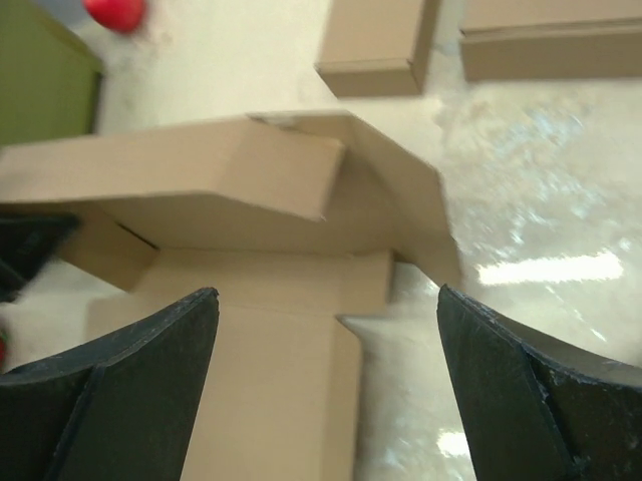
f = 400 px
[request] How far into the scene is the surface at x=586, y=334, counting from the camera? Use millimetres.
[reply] The distance from the camera to the surface at x=586, y=334 is 285 millimetres.
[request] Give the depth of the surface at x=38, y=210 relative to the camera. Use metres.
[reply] Relative to the camera, the surface at x=38, y=210 sits at a depth of 0.348 metres.
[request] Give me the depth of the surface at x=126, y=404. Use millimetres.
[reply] The z-distance from the camera to the surface at x=126, y=404 is 82 millimetres.
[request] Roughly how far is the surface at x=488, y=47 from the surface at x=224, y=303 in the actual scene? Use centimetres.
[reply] The direct distance between the surface at x=488, y=47 and the surface at x=224, y=303 works out to 33.7 centimetres.
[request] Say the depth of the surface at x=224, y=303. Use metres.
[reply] The depth of the surface at x=224, y=303 is 0.417 metres.
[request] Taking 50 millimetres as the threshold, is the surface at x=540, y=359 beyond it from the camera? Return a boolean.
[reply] true
